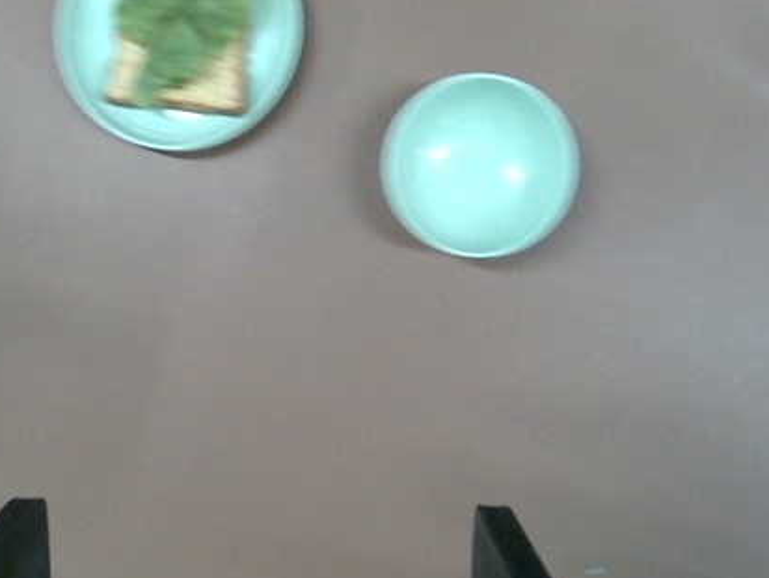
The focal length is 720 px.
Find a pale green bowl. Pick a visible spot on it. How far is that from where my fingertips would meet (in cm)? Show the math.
Where the fingertips would meet: pixel (262, 544), depth ≈ 16.4 cm
Pale green bowl: pixel (481, 151), depth ≈ 57.1 cm
Forward = object depth − fingertip depth = 57.1 − 16.4 = 40.7 cm
Right of the fingertips ≈ 14.8 cm
Down from the fingertips ≈ -15.6 cm
Straight-line distance = √(forward² + right² + down²) = √(40.7² + 14.8² + (-15.6)²) = 46.0 cm
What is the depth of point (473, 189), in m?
0.573
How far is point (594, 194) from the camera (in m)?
0.573
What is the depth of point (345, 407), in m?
0.593
